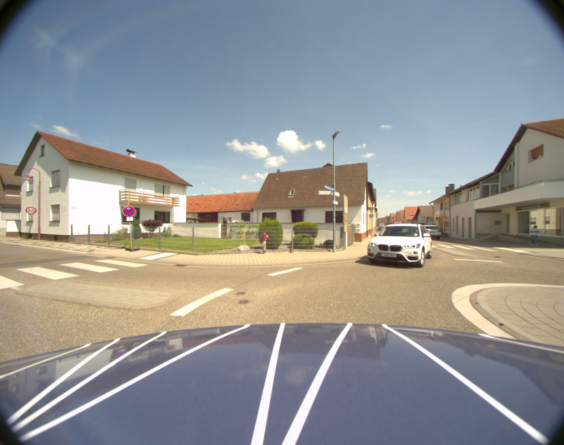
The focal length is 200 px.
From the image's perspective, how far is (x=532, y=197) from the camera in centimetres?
1443

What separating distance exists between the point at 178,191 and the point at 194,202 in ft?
33.0

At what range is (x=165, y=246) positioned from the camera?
12.7 m

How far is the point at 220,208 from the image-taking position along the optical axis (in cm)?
2866

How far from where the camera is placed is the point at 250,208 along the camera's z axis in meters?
22.4

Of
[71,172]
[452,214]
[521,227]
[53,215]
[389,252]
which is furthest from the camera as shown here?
[452,214]

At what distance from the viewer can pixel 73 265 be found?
813 cm

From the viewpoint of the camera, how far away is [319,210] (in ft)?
63.6

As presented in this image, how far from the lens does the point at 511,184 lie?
2089cm

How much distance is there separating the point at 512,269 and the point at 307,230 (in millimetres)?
8880

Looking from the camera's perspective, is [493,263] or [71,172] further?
[71,172]

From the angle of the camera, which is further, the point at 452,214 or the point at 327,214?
the point at 452,214

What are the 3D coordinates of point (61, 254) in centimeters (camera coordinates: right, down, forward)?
(-1256, 166, 1123)

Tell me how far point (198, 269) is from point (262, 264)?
2.46 m

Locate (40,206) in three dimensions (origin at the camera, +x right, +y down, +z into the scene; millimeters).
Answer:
(-20968, -1560, 17097)

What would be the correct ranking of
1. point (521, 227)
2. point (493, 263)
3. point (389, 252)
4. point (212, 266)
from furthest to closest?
point (521, 227), point (493, 263), point (212, 266), point (389, 252)

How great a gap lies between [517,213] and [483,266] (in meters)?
20.0

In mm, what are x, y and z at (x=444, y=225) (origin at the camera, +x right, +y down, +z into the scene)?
(29663, 141, 36471)

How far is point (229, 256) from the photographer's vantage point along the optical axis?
382 inches

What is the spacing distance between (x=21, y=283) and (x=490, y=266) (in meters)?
15.7

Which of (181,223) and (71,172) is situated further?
(181,223)

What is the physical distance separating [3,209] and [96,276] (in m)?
32.1

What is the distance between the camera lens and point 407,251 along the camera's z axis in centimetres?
695
